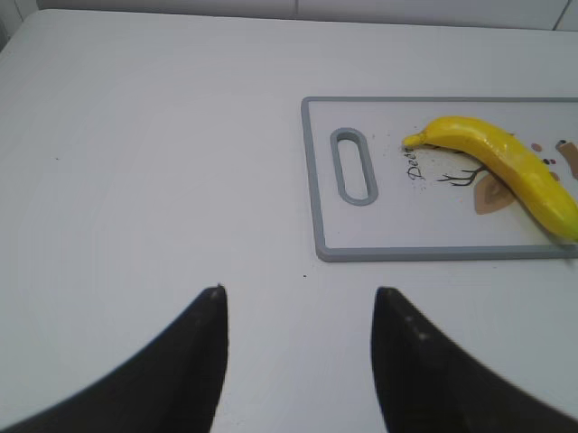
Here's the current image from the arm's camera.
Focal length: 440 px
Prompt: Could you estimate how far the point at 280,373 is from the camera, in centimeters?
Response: 33.0 cm

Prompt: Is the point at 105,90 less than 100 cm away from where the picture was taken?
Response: yes

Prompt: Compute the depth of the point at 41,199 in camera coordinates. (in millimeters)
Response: 419 mm

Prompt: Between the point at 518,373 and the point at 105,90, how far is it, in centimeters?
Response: 50.8 cm

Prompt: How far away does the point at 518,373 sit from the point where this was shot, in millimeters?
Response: 342 mm

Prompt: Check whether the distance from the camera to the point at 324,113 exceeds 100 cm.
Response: no

